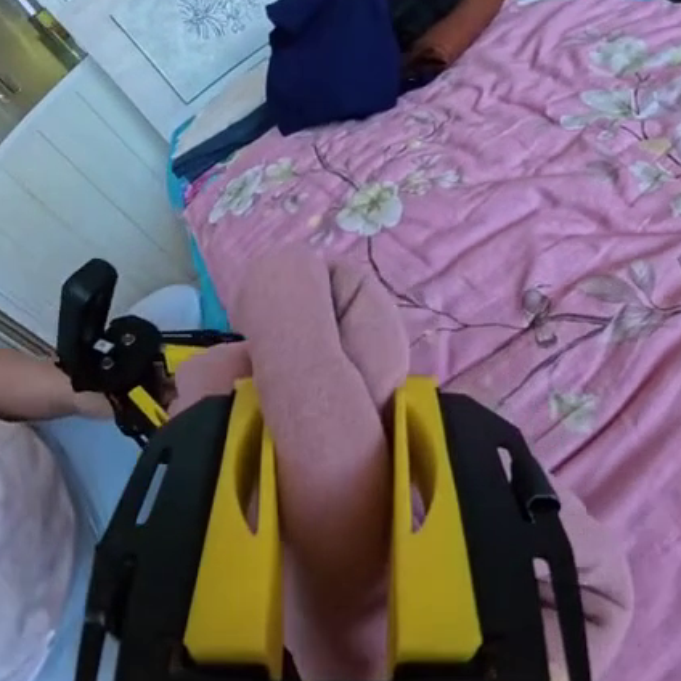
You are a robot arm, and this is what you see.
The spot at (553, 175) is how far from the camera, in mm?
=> The camera is separated from the spot at (553, 175) by 390 mm.
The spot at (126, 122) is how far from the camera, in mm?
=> The camera is separated from the spot at (126, 122) by 1221 mm.
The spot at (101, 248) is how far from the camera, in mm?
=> The camera is separated from the spot at (101, 248) by 1434 mm.
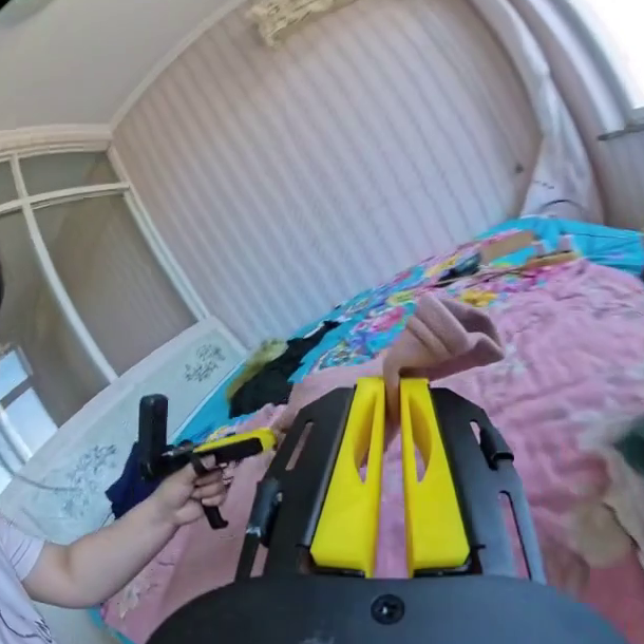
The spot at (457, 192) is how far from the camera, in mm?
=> The camera is separated from the spot at (457, 192) by 1576 mm.
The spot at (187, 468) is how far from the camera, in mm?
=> The camera is separated from the spot at (187, 468) by 341 mm.
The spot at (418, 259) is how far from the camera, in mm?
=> The camera is separated from the spot at (418, 259) by 1785 mm.
